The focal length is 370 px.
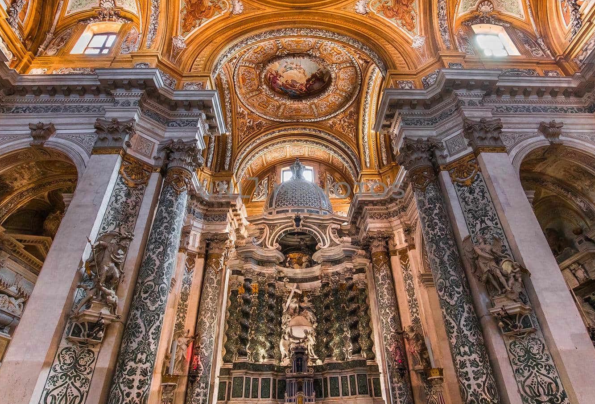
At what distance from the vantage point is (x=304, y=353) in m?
14.6

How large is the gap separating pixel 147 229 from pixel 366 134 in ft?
34.2

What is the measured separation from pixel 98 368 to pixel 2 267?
6.68 m

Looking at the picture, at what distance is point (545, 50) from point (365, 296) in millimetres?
9958

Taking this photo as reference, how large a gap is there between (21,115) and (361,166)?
1146 cm

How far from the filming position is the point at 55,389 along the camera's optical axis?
19.5 ft

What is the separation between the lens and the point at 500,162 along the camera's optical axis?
7988 mm

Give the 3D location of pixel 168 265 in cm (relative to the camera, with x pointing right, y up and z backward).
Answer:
(-260, -127, -758)

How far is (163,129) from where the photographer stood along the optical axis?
9119 millimetres

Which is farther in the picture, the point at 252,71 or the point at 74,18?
the point at 252,71

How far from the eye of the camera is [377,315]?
523 inches

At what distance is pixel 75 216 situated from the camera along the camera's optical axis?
7.22 m

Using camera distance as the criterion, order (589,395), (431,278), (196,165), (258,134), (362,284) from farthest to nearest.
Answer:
(258,134) → (362,284) → (431,278) → (196,165) → (589,395)

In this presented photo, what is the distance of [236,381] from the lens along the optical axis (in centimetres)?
1299

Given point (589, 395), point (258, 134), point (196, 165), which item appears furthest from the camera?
point (258, 134)

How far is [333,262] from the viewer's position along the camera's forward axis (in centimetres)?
1572

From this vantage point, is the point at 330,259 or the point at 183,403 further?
the point at 330,259

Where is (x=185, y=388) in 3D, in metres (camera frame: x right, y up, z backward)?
(-3.17, -5.27, -10.76)

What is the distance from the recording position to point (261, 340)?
14.3m

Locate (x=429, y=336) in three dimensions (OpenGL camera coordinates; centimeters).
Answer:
(378, -385, -1077)

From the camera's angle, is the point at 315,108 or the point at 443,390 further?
the point at 315,108

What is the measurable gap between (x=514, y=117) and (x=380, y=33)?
4.93 metres

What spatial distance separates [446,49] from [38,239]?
13.6 m
